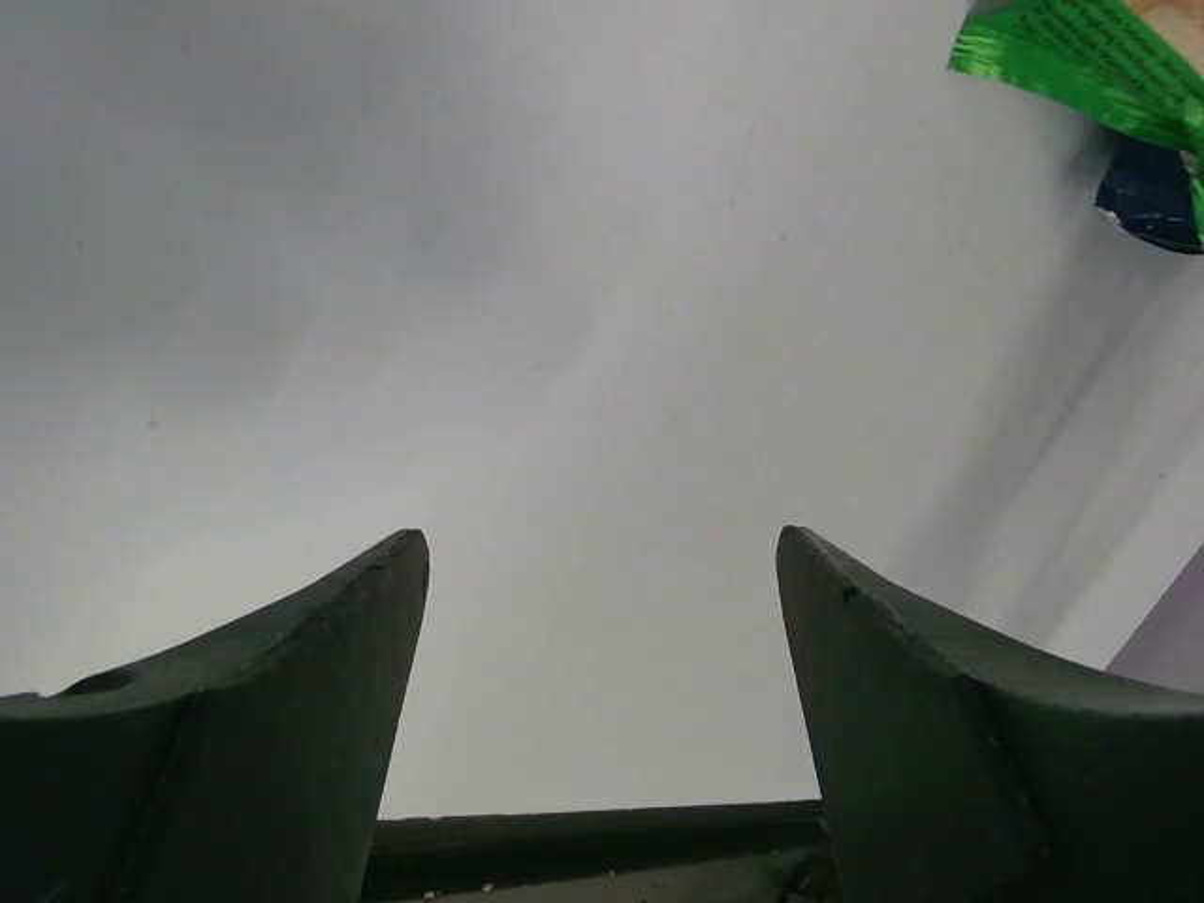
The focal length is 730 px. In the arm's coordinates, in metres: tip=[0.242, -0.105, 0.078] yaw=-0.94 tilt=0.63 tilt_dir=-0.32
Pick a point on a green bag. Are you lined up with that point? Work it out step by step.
Green bag: pixel (1122, 61)
Where the gripper would land if lowered vertically: (468, 406)
Gap right in the image: about 0.194 m
Gap up in the image: about 0.080 m
Image right, in the arm's axes = (cos(yaw), sin(yaw)) = (cos(-0.94), sin(-0.94)) = (0.590, -0.808)
Image up, in the arm's axes = (-sin(yaw), cos(yaw)) = (0.808, 0.590)
Move = gap right * image right + gap up * image up = 0.194 * (0.590, -0.808) + 0.080 * (0.808, 0.590) = (0.179, -0.110) m
Target = tip + move = (0.242, -0.105) + (0.179, -0.110) = (0.421, -0.215) m
Distance to move = sqrt(0.179^2 + (-0.110)^2) = 0.210 m
Lined up (within 0.02 m)? 0.210 >= 0.02, so no
